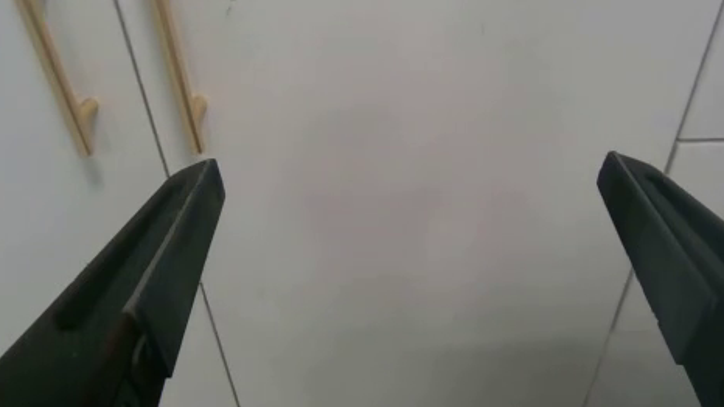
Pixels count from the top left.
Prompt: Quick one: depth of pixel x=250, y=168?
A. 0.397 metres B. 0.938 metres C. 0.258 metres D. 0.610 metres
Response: A.

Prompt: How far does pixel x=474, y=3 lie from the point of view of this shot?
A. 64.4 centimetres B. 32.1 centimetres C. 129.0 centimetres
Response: B.

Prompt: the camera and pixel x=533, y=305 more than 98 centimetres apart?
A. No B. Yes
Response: A.

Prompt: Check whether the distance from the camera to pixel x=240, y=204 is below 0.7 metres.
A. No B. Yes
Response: B.

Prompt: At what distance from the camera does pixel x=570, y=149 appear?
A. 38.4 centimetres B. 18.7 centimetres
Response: A.

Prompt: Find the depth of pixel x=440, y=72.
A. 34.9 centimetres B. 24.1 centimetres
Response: A.

